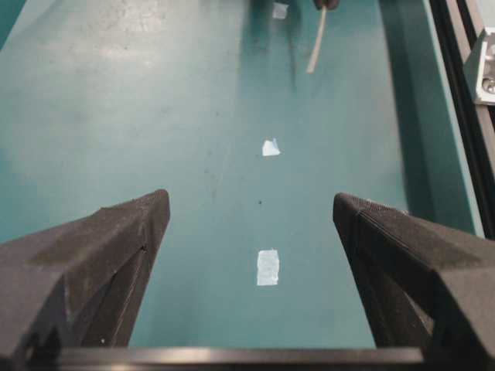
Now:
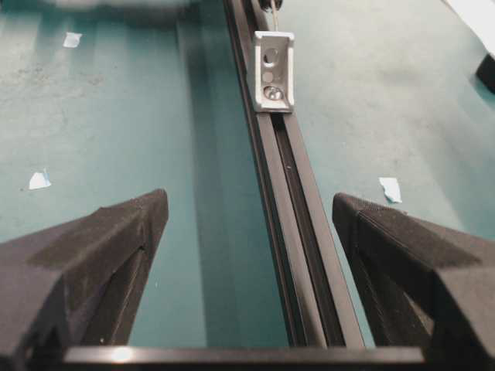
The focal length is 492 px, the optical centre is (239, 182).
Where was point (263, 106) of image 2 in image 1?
[482, 99]
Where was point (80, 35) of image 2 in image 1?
[286, 6]
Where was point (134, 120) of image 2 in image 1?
[344, 95]
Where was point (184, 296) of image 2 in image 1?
hidden
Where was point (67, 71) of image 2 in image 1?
[280, 43]
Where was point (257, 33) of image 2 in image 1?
[486, 29]
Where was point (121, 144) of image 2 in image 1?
[334, 118]
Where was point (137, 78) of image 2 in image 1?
[342, 52]
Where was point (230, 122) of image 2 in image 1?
[430, 103]
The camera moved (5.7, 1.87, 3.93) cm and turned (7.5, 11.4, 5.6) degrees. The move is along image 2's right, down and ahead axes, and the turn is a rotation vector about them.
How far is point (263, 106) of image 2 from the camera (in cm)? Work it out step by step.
In image 1: (482, 99)
Lens distortion: small
Corrected for the turn = (482, 99) rotated by (-7.5, -11.4, -5.6) degrees = (362, 151)
Shift in x = 362 - 263 = 99 px
Pixels from centre = 362 - 239 = 123 px
Depth = (focal length * move right - pixels from centre * move ahead) / shift = (492 * 5.7 - 123 * 3.93) / 99 = (2804.4 - 483.39) / 99 = 2321.01 / 99 = 23.4 cm
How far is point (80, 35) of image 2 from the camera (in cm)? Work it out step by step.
In image 1: (286, 6)
Lens distortion: small
Corrected for the turn = (286, 6) rotated by (-7.5, -11.4, -5.6) degrees = (174, 76)
Shift in x = 174 - 80 = 94 px
Pixels from centre = 174 - 239 = -65 px
Depth = (focal length * move right - pixels from centre * move ahead) / shift = (492 * 5.7 - (-65) * 3.93) / 94 = (2804.4 - (-255.45)) / 94 = 3059.85 / 94 = 32.6 cm
